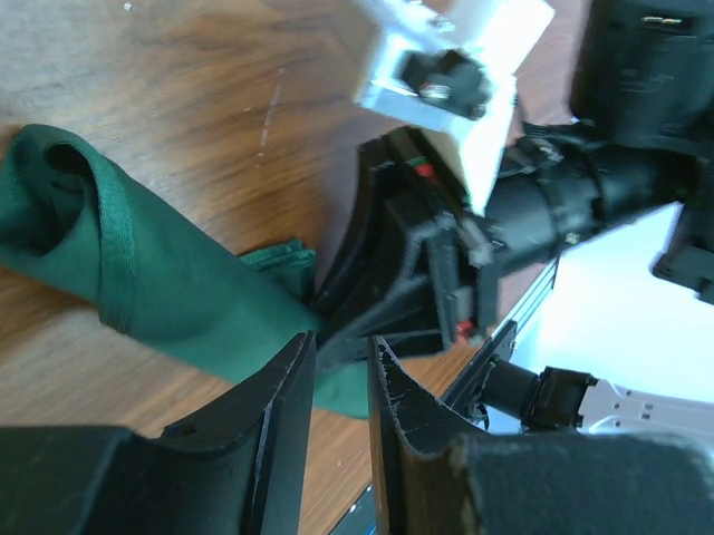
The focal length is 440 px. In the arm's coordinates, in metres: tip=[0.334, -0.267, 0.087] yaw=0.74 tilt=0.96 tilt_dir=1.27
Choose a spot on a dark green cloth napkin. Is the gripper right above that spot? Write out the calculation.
Dark green cloth napkin: pixel (83, 229)
Where the gripper would land: (242, 296)
Gap right in the image ≈ -0.052 m
Gap up in the image ≈ 0.043 m
Image right, in the arm's axes = (cos(yaw), sin(yaw)) = (cos(0.74), sin(0.74)) = (0.738, 0.674)
Image up, in the arm's axes = (-sin(yaw), cos(yaw)) = (-0.674, 0.738)
Move = gap right * image right + gap up * image up = -0.052 * (0.738, 0.674) + 0.043 * (-0.674, 0.738) = (-0.067, -0.003) m
Goal = tip + move = (0.334, -0.267) + (-0.067, -0.003) = (0.267, -0.270) m
Length of the move = sqrt((-0.067)^2 + (-0.003)^2) = 0.067 m
Lined up (within 0.02 m)? 0.067 >= 0.02, so no
